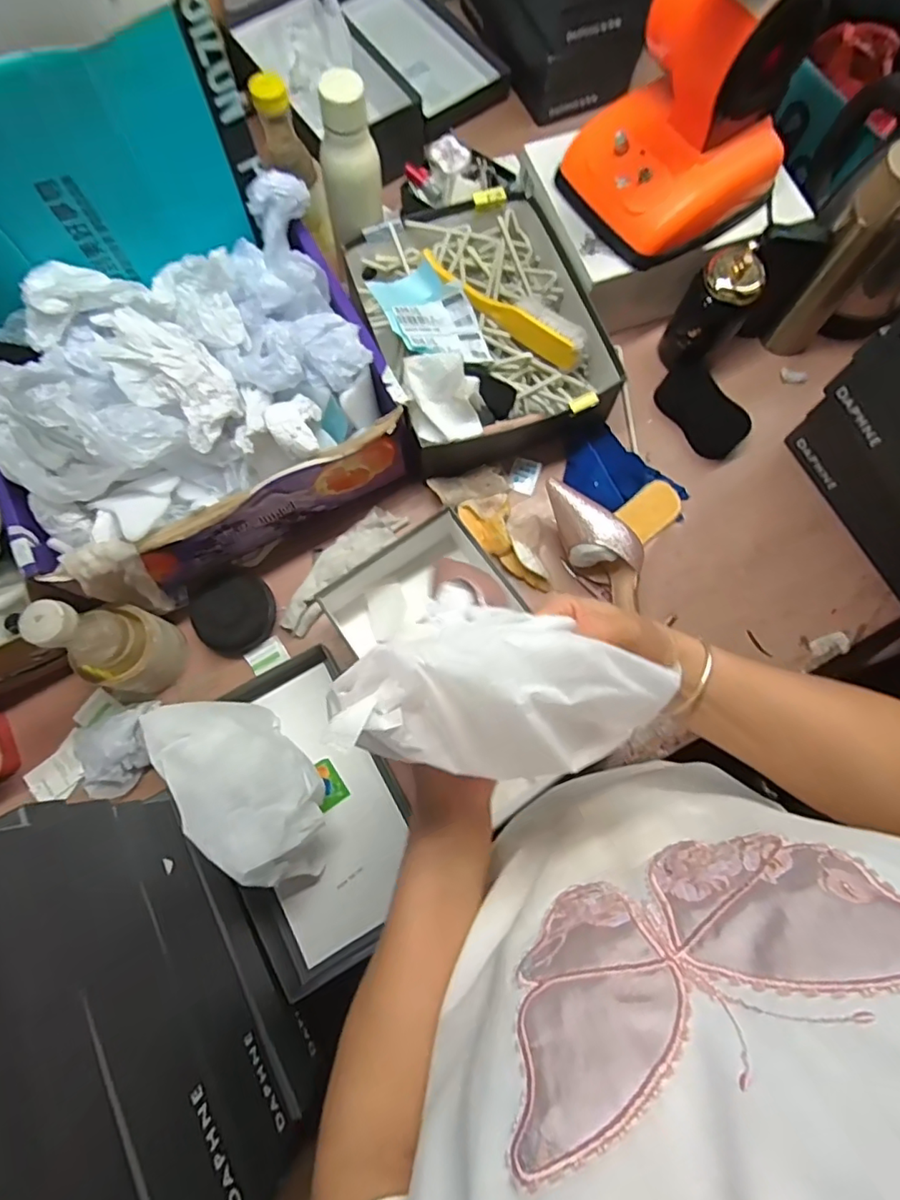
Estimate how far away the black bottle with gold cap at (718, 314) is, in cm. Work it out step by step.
Edge pixels: (754, 248), (666, 369)
True span across the line of sight ≈ 18.2 cm
Span in the image = √((754 − 666)² + (369 − 248)²) = 150 px
Focal length ≈ 560 px
Depth = focal length × true span / span in the image = 560 × 18.2 / 150 = 67.9 cm
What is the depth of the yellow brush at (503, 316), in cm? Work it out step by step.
Edge pixels: (426, 261), (580, 360)
True span across the line of sight ≈ 22.3 cm
Span in the image = √((580 − 426)² + (360 − 261)²) = 183 px
Depth = focal length × true span / span in the image = 560 × 22.3 / 183 = 68.2 cm
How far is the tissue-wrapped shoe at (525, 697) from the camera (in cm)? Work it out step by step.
Edge pixels: (360, 659), (647, 727)
True span across the line of sight ≈ 16.0 cm
Span in the image = √((647 − 360)² + (727 − 659)²) = 295 px
Depth = focal length × true span / span in the image = 560 × 16.0 / 295 = 30.4 cm
